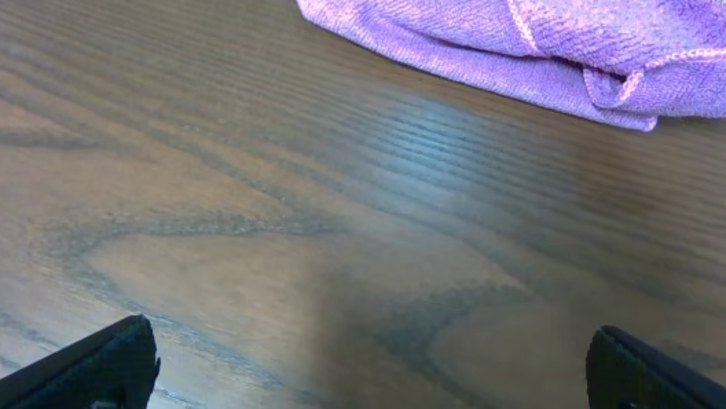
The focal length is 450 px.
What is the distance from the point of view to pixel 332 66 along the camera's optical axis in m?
0.219

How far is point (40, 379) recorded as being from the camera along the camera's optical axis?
66 mm

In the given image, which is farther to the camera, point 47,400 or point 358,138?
point 358,138

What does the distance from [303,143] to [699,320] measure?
0.178 meters

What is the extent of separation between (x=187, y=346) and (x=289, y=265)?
0.154 feet

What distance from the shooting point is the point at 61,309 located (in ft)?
0.552

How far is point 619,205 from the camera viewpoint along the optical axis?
0.194 metres

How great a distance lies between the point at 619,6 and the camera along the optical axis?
0.205 metres

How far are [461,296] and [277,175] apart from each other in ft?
0.302

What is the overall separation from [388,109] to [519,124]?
0.204 ft

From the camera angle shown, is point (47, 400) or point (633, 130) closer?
point (47, 400)

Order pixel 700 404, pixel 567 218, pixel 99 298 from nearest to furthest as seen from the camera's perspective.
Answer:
pixel 700 404 → pixel 99 298 → pixel 567 218

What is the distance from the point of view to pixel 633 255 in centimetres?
18.5

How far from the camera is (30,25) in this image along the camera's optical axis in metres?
0.223

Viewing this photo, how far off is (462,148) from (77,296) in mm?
169

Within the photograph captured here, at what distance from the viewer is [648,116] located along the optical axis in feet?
0.655

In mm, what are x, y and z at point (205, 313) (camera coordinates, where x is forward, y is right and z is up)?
(170, -59, -41)

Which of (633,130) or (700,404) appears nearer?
(700,404)

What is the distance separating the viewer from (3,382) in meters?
0.065

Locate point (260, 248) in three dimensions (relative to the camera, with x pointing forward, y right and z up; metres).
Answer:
(0.181, -0.041, -0.018)

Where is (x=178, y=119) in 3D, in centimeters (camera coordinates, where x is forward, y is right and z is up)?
(20.4, -8.5, 3.9)

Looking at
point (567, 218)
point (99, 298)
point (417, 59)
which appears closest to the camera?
point (99, 298)

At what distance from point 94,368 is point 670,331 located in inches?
7.62
